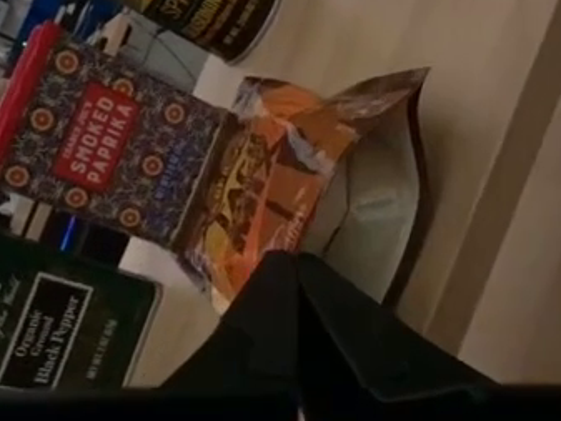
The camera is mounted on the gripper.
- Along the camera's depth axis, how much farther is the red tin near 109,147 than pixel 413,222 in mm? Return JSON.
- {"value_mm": 82}
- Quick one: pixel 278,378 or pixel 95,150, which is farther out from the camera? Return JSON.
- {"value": "pixel 95,150"}
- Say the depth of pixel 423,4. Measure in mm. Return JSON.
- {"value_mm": 142}
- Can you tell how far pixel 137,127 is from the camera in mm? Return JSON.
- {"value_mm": 203}
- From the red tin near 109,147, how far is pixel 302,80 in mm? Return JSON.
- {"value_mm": 76}
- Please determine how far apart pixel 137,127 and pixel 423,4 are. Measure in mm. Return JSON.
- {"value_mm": 113}
